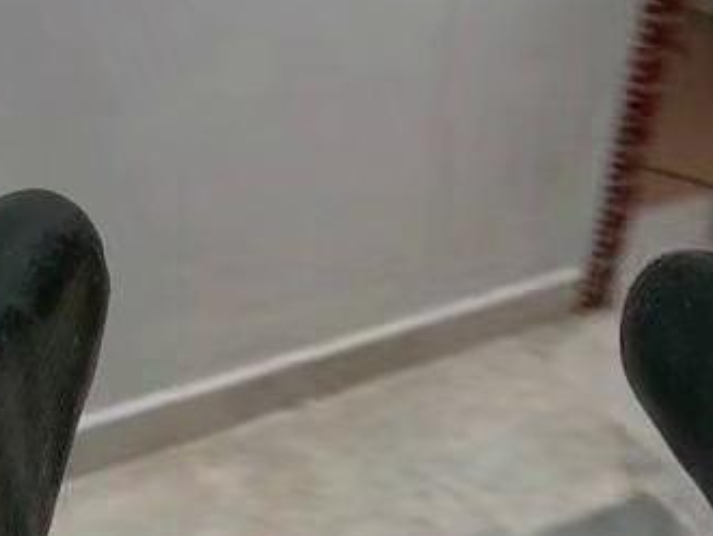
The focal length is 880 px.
How far does the camera sit from point (318, 526)? (in centimeters)
Answer: About 109.4 centimetres.
Give me the range from the camera to point (83, 89). (in centimeters)
Answer: About 87.3 centimetres.
What's the as-the-crow-flies distance from point (705, 450) to point (448, 519)? (in centimeters)
Answer: About 106.1 centimetres.
Give me the depth of point (448, 519). (in centimeters)
Answer: About 111.0 centimetres.
distance from point (46, 431) to point (76, 323)? (in centimeters)
Answer: About 1.3 centimetres.
I'm checking: point (705, 450) further than 6.5 centimetres from the camera?
Answer: Yes.
Let me check the distance from point (318, 526) to point (83, 89). (in centimeters)
Answer: About 59.3 centimetres.
what depth is point (42, 398) at
(in centimeters)
Answer: About 7.9 centimetres.
